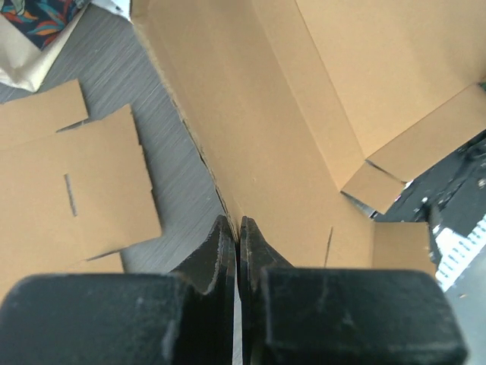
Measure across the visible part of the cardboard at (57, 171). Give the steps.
Physical span ≈ 23.7 cm
Edges: (36, 95), (83, 260)
Apparent span = sqrt((83 - 36)^2 + (260 - 95)^2) = 172 px
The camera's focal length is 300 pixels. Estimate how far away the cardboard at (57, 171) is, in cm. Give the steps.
Depth = focal length * physical span / apparent span = 300 * 23.7 / 172 = 41.3 cm
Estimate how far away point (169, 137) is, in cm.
40.4
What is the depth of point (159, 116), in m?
0.407
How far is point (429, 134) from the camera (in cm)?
37.2
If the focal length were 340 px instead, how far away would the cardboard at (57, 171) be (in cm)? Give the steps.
Depth = focal length * physical span / apparent span = 340 * 23.7 / 172 = 46.8 cm
